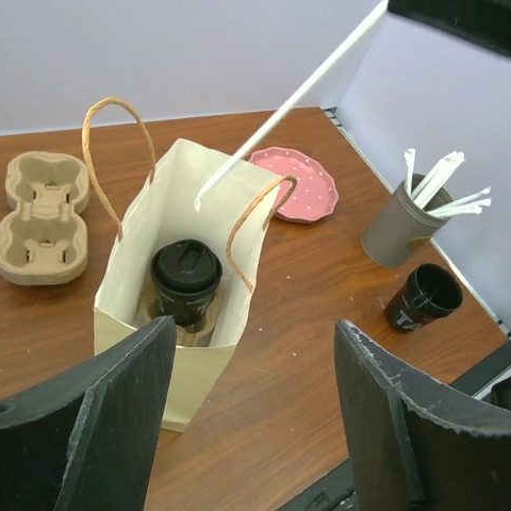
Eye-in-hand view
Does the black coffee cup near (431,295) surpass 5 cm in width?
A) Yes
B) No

A

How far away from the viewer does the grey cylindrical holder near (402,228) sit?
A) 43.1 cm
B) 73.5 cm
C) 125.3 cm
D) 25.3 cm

B

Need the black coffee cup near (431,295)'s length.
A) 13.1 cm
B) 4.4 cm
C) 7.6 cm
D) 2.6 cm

A

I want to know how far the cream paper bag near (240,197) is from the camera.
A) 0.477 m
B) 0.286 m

A

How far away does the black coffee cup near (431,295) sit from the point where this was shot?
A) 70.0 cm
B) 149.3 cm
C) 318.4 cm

A

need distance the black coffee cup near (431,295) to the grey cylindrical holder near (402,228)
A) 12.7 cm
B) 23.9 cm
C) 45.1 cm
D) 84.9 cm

A

